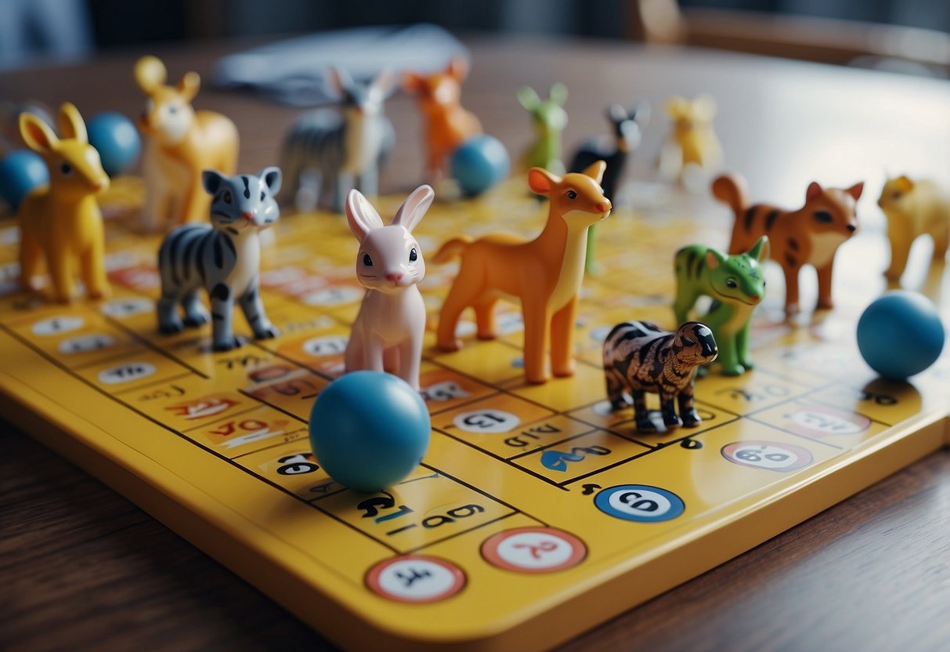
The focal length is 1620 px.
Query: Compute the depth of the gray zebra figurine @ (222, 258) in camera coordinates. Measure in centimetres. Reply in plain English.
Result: In camera coordinates, the gray zebra figurine @ (222, 258) has a depth of 40.9 centimetres.
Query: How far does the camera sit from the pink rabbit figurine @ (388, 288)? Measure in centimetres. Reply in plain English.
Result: The depth of the pink rabbit figurine @ (388, 288) is 36.3 centimetres.
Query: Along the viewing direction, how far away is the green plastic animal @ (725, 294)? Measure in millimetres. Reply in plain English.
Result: Measured from the camera, the green plastic animal @ (725, 294) is 388 millimetres away.
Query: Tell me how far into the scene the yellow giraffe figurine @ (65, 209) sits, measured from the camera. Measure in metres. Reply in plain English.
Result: In this image, the depth of the yellow giraffe figurine @ (65, 209) is roughly 0.436 metres.
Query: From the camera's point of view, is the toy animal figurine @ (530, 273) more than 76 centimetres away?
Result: No
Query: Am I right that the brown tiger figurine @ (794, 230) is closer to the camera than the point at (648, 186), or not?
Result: Yes
